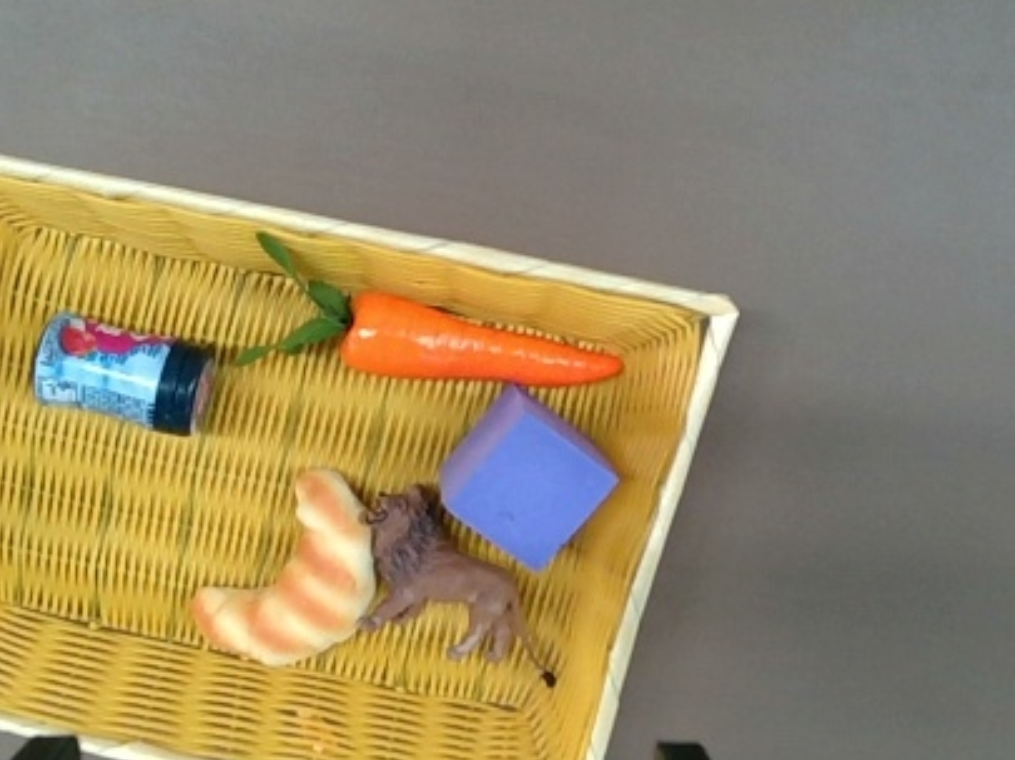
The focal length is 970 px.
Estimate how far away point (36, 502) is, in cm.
53.8
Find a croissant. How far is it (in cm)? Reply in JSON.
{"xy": [289, 620], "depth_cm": 51.5}
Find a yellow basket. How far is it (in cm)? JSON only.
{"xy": [43, 543], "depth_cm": 54.4}
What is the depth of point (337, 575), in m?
0.51
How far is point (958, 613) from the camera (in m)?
0.55
